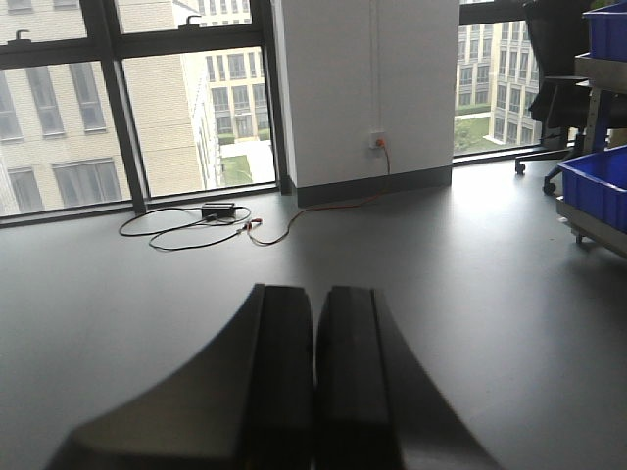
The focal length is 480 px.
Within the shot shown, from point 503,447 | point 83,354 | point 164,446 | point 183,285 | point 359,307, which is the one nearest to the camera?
point 164,446

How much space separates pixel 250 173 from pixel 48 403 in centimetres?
167.5

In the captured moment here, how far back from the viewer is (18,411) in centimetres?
134.8

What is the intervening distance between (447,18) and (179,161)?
1.57 m

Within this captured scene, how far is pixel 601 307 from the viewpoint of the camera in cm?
154.7

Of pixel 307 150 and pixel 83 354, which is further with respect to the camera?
pixel 307 150

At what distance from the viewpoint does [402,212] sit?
2.36m

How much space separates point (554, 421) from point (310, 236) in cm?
125.2

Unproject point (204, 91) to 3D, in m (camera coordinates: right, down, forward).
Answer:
(-0.533, -0.659, 2.618)

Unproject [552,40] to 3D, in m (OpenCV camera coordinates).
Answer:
(1.245, -0.870, 2.460)

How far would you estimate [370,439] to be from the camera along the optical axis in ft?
0.24

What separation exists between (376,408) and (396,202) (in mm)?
2465

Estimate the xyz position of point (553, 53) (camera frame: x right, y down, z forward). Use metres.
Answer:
(1.261, -0.813, 2.482)

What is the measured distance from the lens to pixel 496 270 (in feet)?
5.93

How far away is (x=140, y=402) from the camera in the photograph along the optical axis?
0.08 meters

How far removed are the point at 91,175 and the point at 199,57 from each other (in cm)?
87.1

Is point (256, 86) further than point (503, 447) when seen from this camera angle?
Yes

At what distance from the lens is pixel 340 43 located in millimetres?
2323

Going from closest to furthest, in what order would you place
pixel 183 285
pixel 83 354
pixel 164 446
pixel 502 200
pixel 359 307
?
pixel 164 446 < pixel 359 307 < pixel 83 354 < pixel 183 285 < pixel 502 200

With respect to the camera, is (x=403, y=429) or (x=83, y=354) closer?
(x=403, y=429)

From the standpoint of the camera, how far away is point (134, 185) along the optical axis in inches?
103.56

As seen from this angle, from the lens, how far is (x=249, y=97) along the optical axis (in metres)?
2.66

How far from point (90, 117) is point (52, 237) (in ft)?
2.12
